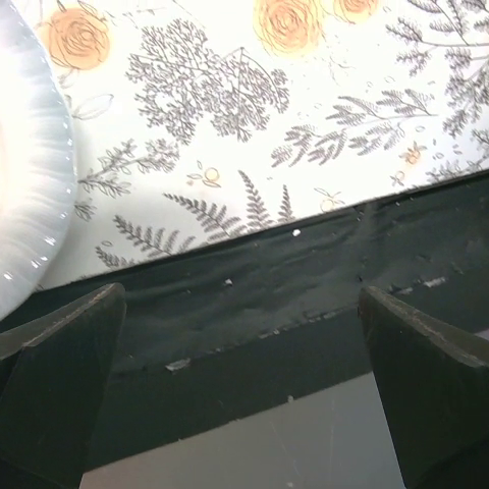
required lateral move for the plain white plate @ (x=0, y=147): left
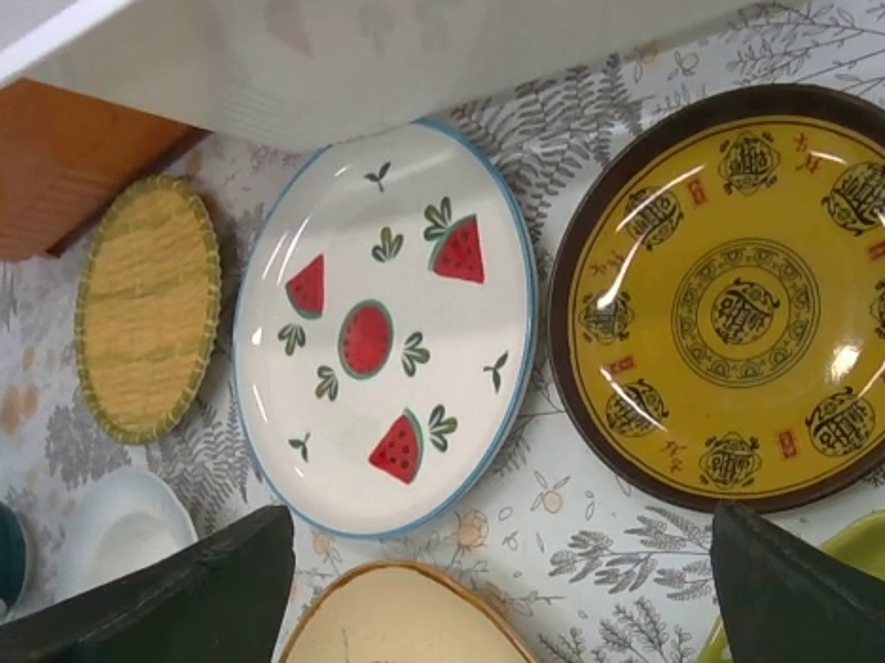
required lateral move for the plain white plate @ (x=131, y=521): left
